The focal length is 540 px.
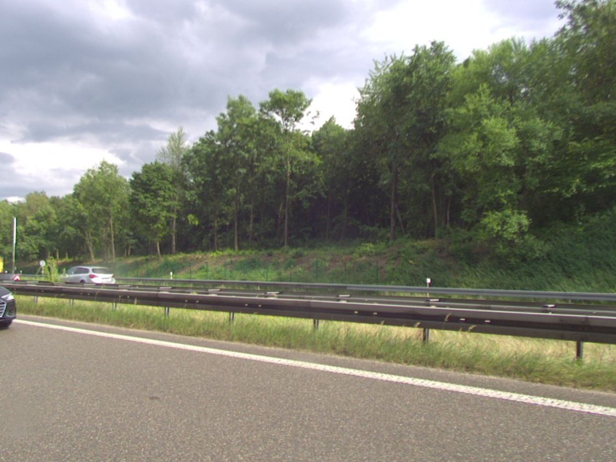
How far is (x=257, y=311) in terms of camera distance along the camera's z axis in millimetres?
9599

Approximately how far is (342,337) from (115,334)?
5352 millimetres

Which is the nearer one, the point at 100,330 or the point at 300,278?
the point at 100,330

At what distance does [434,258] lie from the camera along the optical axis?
36.6m

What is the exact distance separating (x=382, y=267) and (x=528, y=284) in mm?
10765

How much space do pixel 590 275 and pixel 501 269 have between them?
184 inches

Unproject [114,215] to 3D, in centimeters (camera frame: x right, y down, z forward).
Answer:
(-2774, -223, 7527)

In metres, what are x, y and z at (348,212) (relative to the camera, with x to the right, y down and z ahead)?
(4.54, -2.03, 63.38)

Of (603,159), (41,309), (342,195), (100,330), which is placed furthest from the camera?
(342,195)

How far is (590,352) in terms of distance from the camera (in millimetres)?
7512

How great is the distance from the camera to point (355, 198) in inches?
2528

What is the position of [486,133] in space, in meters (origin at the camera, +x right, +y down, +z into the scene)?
(9.67, -5.17, 31.15)

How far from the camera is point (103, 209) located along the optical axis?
7206cm

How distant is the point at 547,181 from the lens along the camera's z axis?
33.5 m

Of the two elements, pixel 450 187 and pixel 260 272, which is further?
pixel 260 272

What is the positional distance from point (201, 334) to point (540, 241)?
91.1ft

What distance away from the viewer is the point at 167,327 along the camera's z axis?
1051 cm

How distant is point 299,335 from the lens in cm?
871

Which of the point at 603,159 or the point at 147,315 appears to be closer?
the point at 147,315

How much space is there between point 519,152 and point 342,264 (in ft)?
50.5

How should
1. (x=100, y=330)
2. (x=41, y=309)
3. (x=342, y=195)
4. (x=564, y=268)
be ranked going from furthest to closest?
(x=342, y=195) > (x=564, y=268) > (x=41, y=309) > (x=100, y=330)

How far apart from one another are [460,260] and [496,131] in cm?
889

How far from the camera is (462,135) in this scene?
35.3 metres
